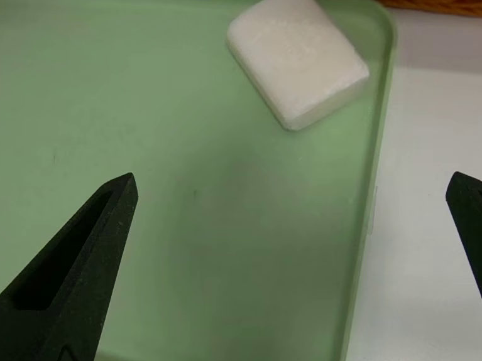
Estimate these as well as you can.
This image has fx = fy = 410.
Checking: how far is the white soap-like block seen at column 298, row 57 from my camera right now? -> 24.6 cm.
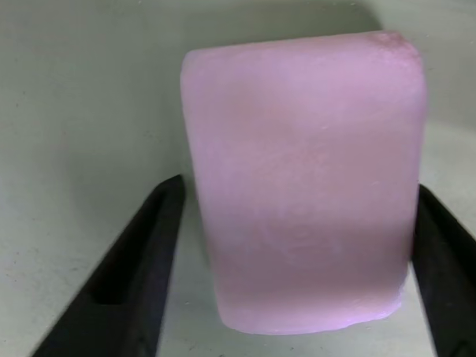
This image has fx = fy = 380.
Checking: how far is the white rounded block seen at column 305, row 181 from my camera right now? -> 9.4 cm.
